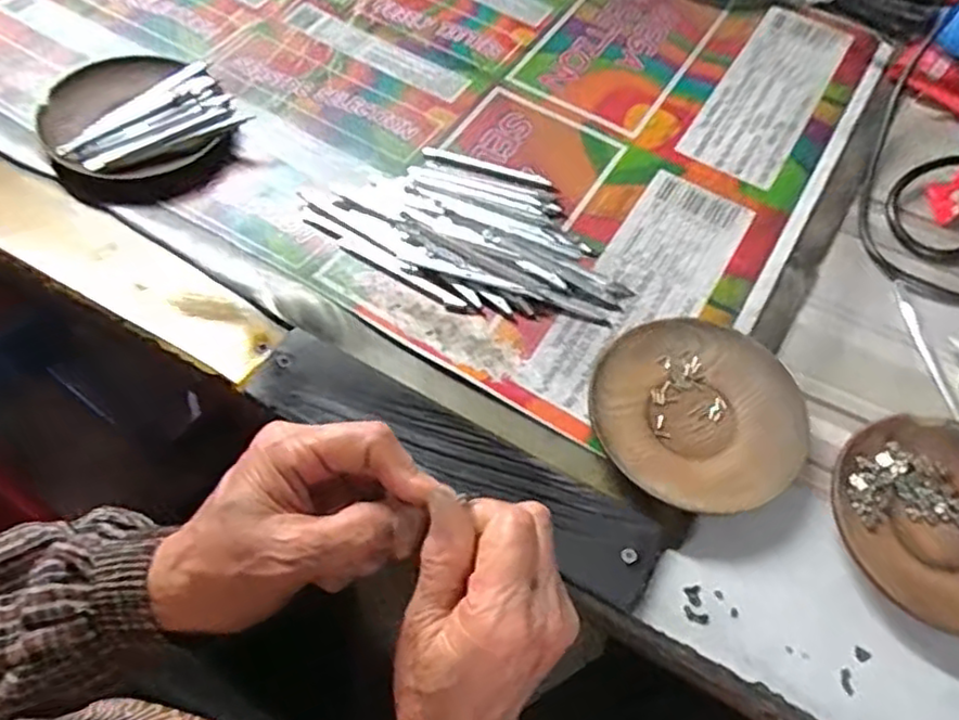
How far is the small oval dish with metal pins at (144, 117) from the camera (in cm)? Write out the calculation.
Edges: (36, 117), (252, 117)
Real size ≈ 14.5 cm
Size in the image = 252 - 36 = 216 px
Focal length ≈ 740 px
Depth = focal length × real size / size in the image = 740 × 14.5 / 216 = 49.7 cm
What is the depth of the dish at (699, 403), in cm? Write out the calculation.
Edges: (588, 416), (808, 416)
Real size ≈ 12.3 cm
Size in the image = 808 - 588 = 220 px
Depth = focal length × real size / size in the image = 740 × 12.3 / 220 = 41.4 cm
